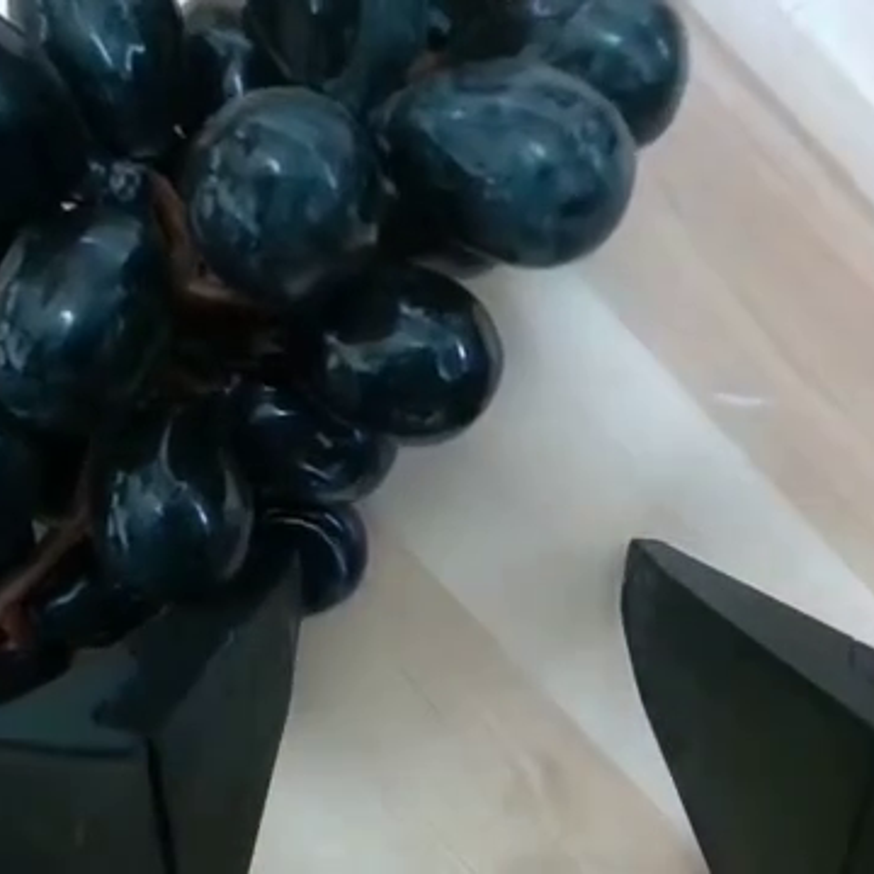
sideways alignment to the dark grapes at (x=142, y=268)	Left 3.4 centimetres.
